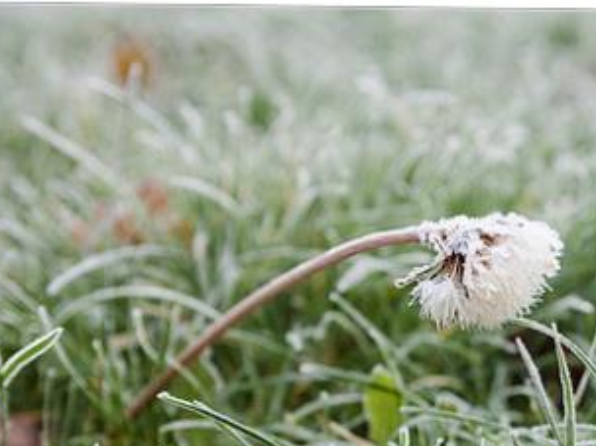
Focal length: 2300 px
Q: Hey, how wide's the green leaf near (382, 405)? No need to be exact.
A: 8mm
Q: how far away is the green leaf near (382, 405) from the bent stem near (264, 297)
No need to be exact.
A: 42mm
